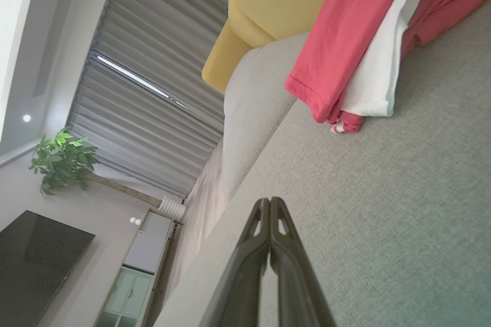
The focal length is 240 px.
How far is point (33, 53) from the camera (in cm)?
246.4
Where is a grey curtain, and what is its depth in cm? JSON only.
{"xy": [145, 112], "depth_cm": 338.1}
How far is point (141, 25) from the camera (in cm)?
288.8
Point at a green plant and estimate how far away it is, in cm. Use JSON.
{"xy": [62, 160], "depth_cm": 267.9}
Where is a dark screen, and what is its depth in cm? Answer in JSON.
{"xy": [17, 268], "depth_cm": 189.5}
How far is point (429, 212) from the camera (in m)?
0.136
